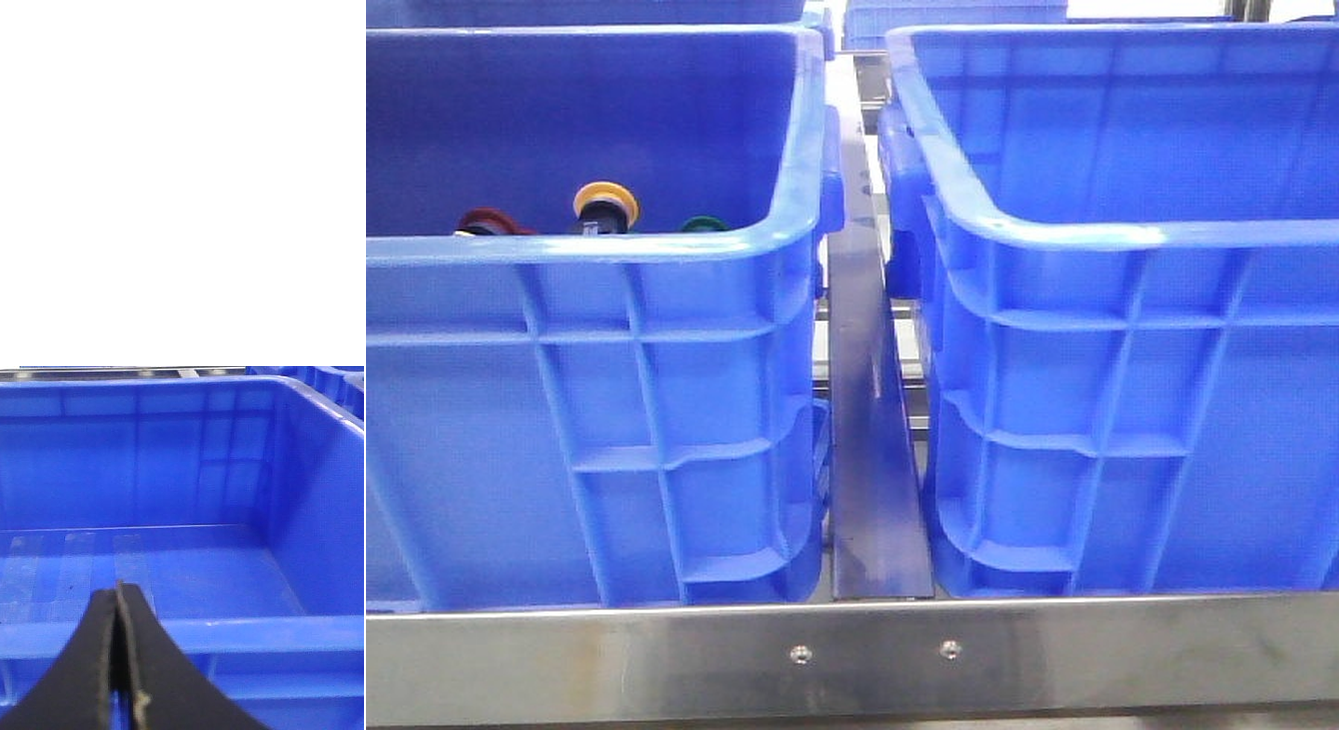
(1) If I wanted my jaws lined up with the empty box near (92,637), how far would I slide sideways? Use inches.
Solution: Left by 0.2 in.
